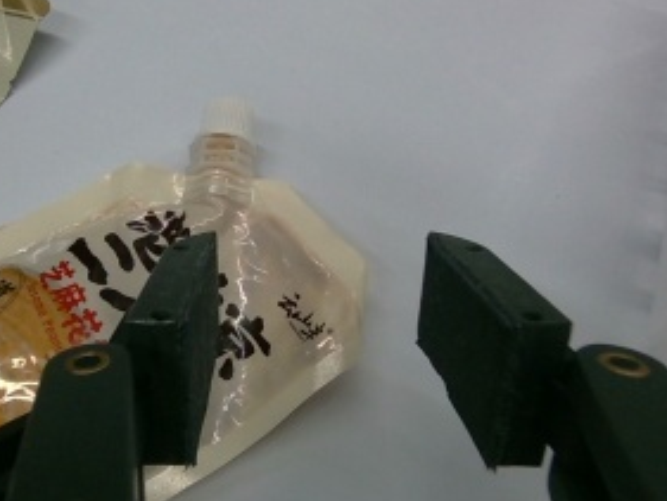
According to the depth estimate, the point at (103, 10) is 213 millimetres from the camera.
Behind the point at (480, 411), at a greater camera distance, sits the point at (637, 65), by 149 millimetres.
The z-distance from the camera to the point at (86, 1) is 216 millimetres.
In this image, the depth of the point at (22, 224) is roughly 153 millimetres.
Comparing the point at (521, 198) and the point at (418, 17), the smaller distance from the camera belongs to the point at (521, 198).
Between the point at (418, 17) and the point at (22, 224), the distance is 184 millimetres.
